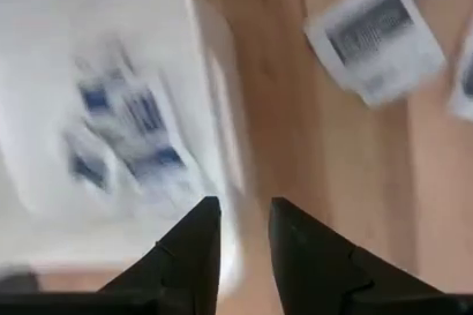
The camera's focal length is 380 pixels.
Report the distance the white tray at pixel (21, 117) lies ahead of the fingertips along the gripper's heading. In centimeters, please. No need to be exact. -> Approx. 15 cm
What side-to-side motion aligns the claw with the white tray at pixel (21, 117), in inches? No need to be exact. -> Left 6 in
